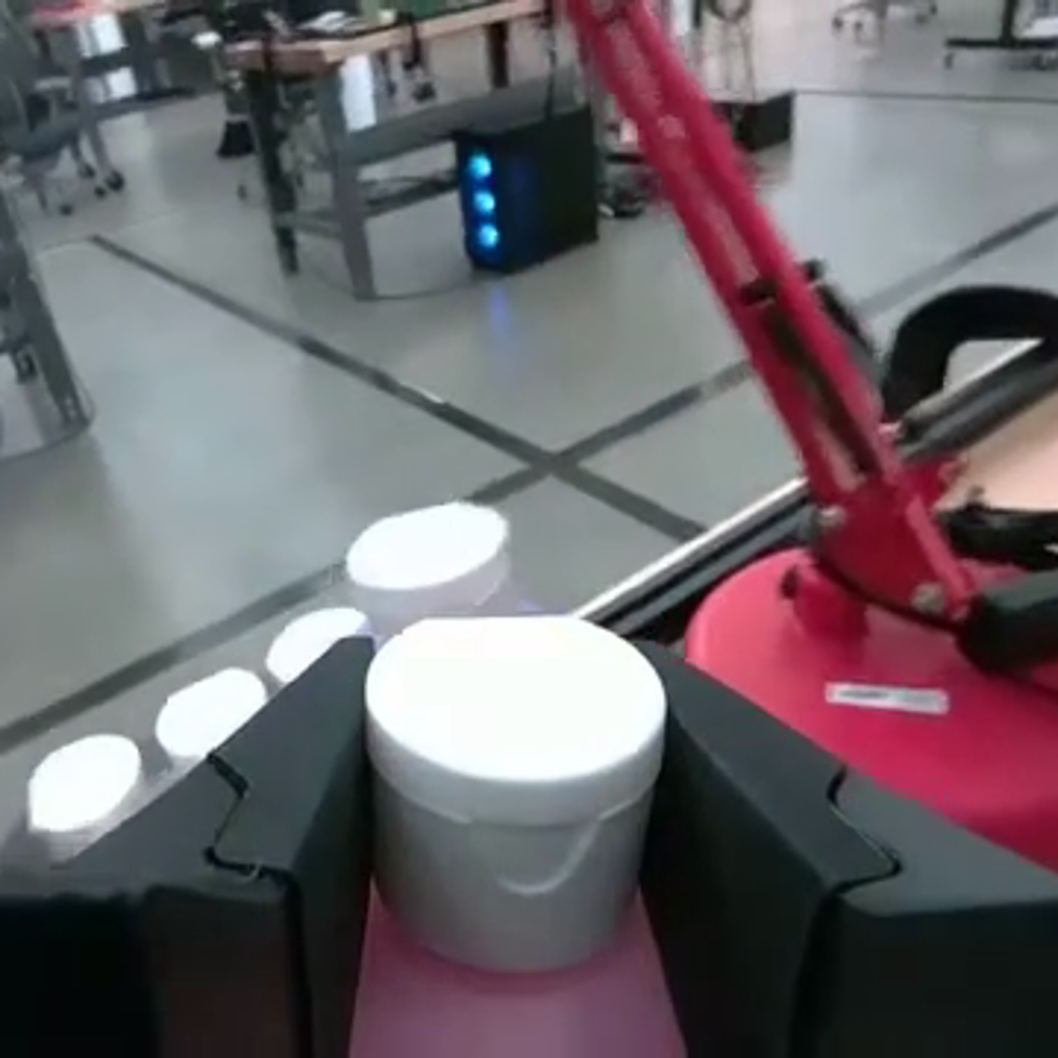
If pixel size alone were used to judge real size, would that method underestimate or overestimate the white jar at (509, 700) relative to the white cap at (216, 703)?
Overestimate.

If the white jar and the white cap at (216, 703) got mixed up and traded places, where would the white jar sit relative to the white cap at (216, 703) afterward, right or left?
Left.

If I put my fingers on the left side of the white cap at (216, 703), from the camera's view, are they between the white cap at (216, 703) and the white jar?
No.

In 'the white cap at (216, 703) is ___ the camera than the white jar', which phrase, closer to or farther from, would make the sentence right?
Farther from.

